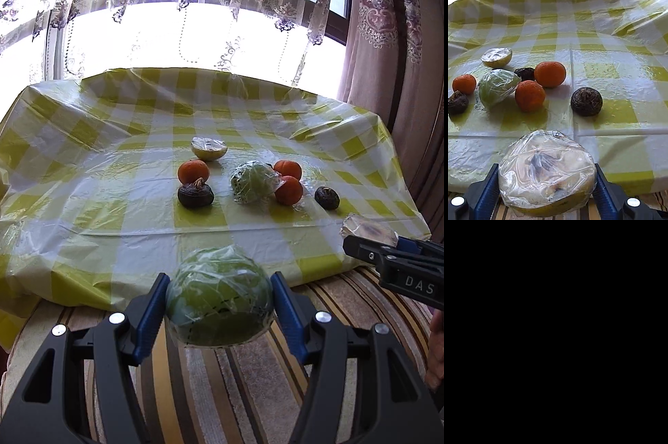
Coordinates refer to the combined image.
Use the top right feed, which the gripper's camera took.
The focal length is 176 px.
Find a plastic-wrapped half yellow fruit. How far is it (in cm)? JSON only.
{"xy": [546, 171], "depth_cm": 9.6}
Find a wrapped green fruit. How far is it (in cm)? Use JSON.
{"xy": [497, 90], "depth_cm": 20.4}
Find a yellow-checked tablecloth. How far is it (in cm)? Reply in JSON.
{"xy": [643, 83], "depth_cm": 24.6}
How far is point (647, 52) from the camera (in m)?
0.334
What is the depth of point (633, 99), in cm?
22.1
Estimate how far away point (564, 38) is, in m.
0.420
